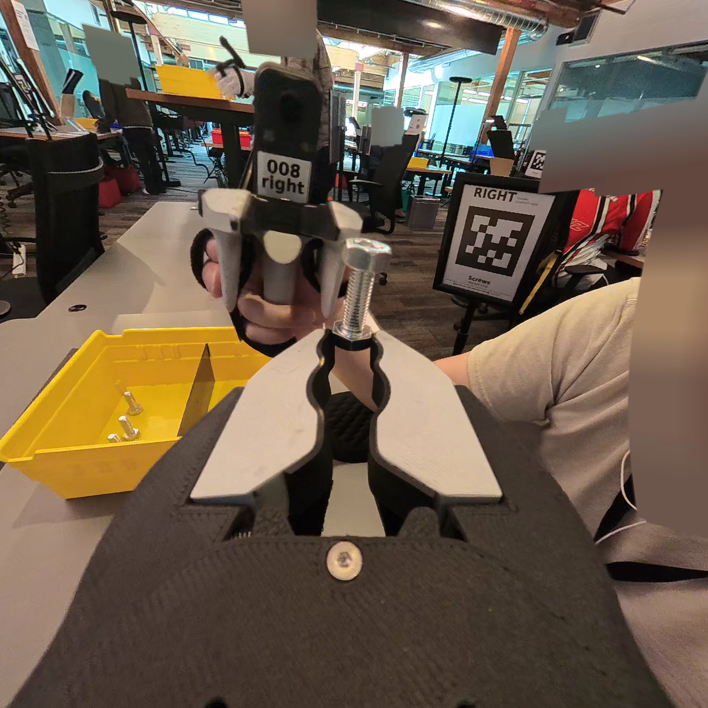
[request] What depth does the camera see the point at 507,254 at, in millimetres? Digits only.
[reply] 752
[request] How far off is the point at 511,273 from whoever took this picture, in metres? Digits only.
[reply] 0.771
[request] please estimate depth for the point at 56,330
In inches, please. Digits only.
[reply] 22.9
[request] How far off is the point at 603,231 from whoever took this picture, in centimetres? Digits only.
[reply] 148.8
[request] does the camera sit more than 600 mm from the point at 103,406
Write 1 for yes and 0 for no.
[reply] 0
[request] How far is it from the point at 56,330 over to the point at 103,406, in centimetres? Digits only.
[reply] 31.3
